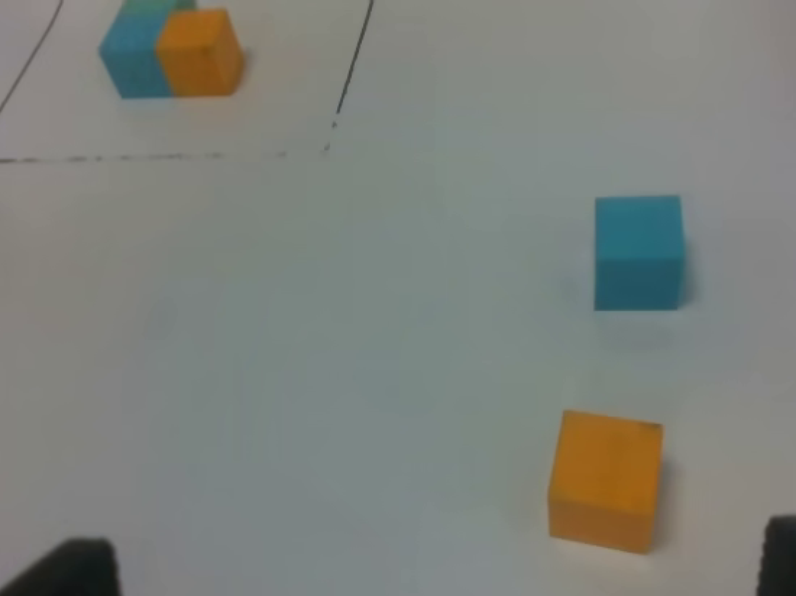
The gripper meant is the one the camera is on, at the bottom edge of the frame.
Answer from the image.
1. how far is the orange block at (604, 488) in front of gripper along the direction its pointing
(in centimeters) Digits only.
19.8
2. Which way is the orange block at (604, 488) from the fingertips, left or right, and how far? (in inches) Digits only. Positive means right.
+3.1
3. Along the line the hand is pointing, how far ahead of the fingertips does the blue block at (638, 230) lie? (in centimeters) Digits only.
30.7
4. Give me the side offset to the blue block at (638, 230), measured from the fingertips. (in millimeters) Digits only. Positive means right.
+112
